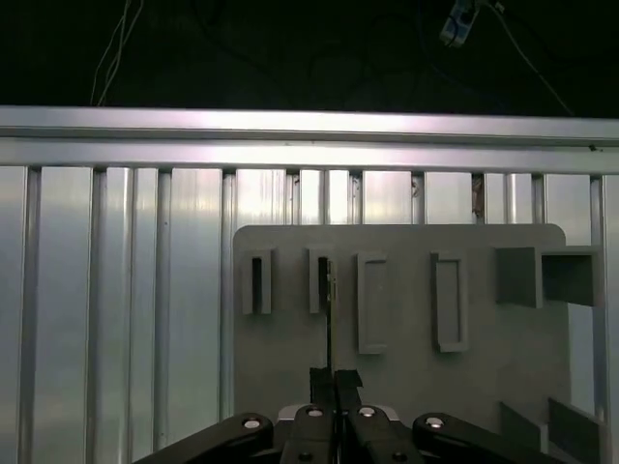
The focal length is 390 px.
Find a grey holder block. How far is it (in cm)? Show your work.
Position in the image: (450, 273)
Endpoints: (448, 251), (452, 351)
Size in pixels = √((452 − 448)² + (351 − 251)²) = 100 px
Physical size ≈ 5.8 cm
Depth = focal length × physical size / size in pixels = 390 × 5.8 / 100 = 22.6 cm
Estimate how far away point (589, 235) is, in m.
0.25
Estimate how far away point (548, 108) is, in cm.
111.6
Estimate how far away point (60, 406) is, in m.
0.23
